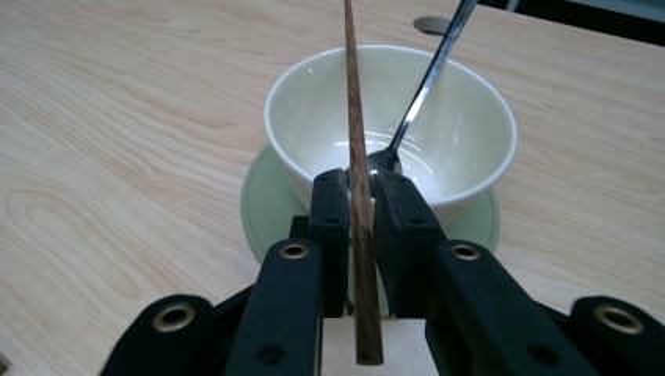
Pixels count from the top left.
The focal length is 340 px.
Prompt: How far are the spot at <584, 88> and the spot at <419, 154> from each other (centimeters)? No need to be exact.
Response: ~20 cm

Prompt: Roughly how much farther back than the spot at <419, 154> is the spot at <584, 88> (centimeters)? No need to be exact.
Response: ~8 cm

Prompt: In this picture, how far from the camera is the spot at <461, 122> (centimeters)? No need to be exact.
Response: ~20 cm

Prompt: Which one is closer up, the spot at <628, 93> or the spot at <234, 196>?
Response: The spot at <234, 196>

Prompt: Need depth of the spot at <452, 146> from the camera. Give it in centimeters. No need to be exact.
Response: ~21 cm

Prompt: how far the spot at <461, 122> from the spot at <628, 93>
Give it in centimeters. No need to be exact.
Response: ~22 cm

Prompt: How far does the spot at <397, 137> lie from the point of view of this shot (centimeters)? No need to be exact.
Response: ~20 cm

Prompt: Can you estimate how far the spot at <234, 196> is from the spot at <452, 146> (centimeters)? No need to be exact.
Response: ~14 cm

